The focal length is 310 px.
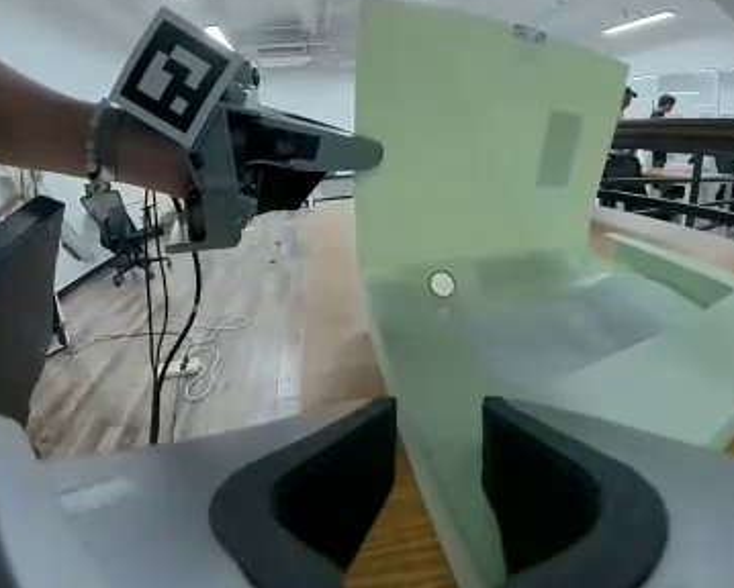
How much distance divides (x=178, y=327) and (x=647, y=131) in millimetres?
2647

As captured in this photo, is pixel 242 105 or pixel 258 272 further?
pixel 258 272

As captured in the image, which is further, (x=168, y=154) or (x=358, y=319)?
(x=358, y=319)

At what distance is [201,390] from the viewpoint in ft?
4.83

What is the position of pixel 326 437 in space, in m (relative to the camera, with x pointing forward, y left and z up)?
(0.086, 0.012, -0.040)

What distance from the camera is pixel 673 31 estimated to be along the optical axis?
2114 mm

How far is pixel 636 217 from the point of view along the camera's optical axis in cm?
58.0

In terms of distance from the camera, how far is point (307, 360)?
0.928ft

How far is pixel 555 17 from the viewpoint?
10.868 feet

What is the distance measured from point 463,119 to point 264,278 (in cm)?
277.9

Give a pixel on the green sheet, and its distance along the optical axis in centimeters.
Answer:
[487, 174], 25.3 centimeters

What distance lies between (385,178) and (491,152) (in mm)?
101

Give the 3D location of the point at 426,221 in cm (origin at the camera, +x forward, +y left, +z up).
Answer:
(27.4, -5.3, 6.6)

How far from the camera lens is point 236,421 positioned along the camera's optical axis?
51.45 inches

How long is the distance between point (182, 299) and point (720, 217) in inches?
125.28

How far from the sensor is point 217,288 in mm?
2676

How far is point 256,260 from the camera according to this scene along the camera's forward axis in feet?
10.91

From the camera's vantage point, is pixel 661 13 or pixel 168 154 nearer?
pixel 168 154
